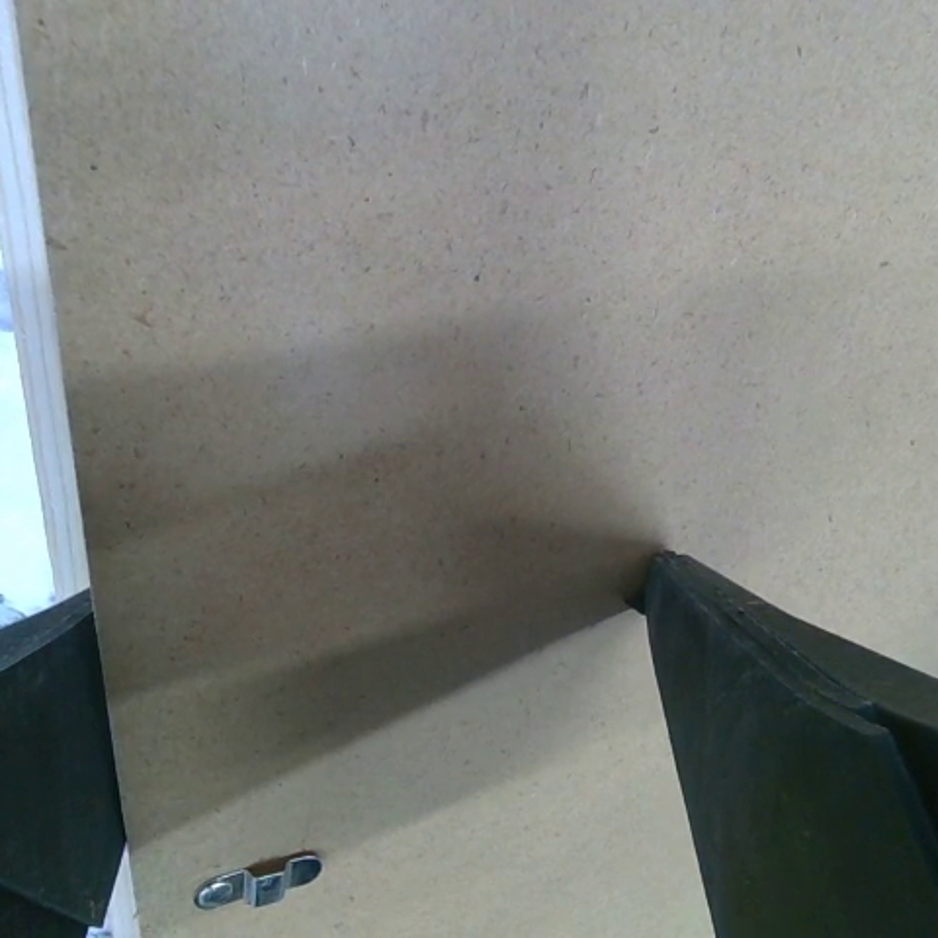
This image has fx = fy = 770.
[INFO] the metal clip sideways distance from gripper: left 0.028 metres
